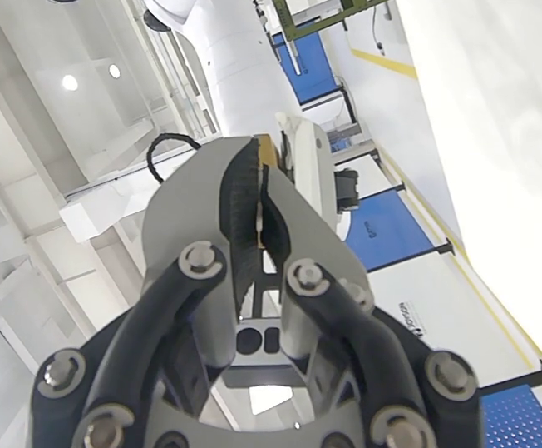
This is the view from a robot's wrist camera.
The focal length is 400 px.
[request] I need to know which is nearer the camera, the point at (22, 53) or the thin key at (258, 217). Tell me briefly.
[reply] The thin key at (258, 217) is closer to the camera.
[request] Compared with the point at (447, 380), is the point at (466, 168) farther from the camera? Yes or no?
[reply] Yes
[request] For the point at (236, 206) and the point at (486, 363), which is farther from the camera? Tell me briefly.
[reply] The point at (486, 363) is the farther one.
